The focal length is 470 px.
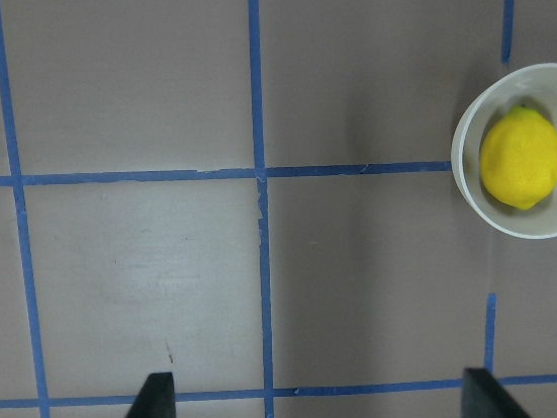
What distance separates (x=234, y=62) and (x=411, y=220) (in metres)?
0.24

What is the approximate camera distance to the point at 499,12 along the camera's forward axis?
45.3cm

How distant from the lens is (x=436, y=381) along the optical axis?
516mm

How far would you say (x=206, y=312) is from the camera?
0.49 metres

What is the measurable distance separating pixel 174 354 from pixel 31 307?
0.511 feet

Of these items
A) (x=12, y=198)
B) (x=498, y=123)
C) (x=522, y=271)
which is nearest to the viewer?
(x=498, y=123)

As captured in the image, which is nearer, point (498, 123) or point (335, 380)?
point (498, 123)

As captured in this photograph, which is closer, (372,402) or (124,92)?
(124,92)

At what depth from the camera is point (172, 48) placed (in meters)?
0.45

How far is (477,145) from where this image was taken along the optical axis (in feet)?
1.55

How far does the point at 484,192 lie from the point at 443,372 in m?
0.20

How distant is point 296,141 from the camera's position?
1.533ft

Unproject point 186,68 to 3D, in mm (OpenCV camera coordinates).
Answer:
(-89, -135, 453)

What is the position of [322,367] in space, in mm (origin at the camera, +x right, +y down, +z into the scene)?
(48, 173, 509)

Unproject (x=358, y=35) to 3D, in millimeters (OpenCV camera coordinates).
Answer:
(77, -167, 452)

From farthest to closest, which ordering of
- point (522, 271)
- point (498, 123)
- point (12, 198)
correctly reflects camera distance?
point (522, 271), point (12, 198), point (498, 123)

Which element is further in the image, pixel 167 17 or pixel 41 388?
pixel 41 388

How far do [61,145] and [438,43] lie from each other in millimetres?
381

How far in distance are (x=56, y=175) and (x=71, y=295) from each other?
124 mm

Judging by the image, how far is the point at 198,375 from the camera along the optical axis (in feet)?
1.66

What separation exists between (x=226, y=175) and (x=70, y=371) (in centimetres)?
27.1

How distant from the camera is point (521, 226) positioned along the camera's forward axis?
0.43 m

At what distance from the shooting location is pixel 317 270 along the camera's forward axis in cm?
49.0
